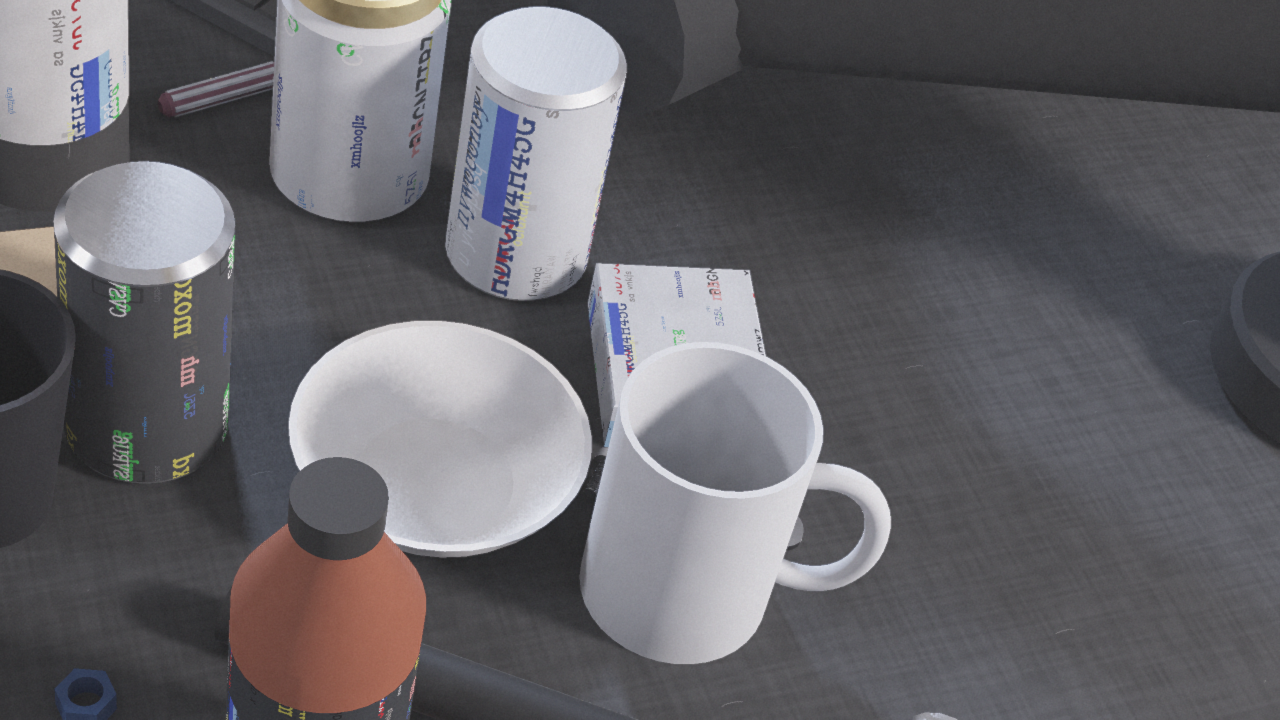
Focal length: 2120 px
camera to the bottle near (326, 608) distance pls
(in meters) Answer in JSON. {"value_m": 0.653}
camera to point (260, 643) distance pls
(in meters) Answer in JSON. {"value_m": 0.663}
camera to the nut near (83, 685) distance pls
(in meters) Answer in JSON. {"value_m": 0.784}
